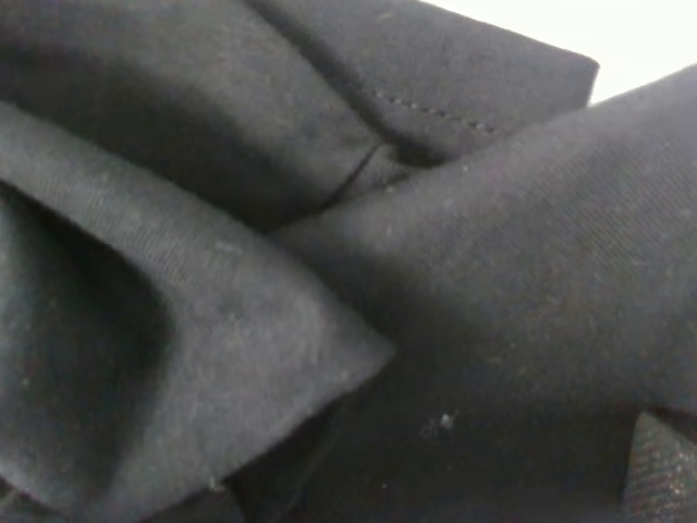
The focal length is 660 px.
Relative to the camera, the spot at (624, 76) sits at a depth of 4.6 inches.
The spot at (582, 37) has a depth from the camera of 4.6 inches.
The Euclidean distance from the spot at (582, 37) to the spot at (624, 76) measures 0.4 inches.
